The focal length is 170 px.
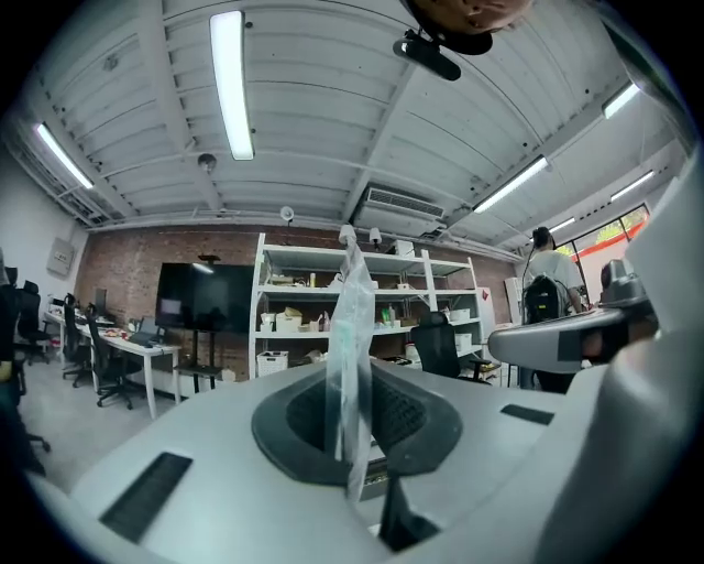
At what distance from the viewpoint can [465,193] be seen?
2128mm

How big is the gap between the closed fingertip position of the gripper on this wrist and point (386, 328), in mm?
1693

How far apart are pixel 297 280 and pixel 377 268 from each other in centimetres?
109.8

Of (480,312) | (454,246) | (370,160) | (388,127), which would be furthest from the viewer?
(454,246)

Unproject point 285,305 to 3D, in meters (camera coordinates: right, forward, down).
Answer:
(-0.828, 2.027, 0.326)

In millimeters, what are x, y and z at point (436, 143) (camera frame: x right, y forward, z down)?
(956, 1419, -1522)

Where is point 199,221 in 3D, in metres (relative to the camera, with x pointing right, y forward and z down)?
(-2.265, 1.914, -0.877)

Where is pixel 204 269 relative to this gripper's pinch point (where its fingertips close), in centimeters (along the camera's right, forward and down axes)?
(-158.1, 133.7, -17.0)

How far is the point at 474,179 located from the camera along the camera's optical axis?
1820 millimetres

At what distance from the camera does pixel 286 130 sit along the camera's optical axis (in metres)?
1.263

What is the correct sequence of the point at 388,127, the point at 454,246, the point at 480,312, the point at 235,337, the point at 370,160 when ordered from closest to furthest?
the point at 388,127 → the point at 370,160 → the point at 235,337 → the point at 480,312 → the point at 454,246

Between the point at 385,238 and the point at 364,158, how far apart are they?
138.0cm

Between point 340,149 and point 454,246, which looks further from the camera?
point 454,246

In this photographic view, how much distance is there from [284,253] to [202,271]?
0.933 m

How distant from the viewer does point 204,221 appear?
6.371 feet

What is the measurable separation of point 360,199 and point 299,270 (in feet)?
4.432

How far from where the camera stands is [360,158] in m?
1.673

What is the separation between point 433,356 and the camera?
4.729ft

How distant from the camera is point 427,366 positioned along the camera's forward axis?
1.395 m

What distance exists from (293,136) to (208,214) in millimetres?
1772

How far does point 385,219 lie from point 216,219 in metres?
2.533

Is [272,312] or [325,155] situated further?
[272,312]

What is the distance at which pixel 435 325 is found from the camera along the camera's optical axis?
160.7cm

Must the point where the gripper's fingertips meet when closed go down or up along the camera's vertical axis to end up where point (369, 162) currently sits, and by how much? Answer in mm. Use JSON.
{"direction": "up", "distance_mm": 1315}

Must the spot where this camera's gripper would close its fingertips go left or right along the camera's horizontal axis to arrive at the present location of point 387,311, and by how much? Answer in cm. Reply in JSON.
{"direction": "right", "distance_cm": 45.3}

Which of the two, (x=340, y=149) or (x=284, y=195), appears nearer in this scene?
(x=340, y=149)

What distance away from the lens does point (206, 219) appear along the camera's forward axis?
1.915m
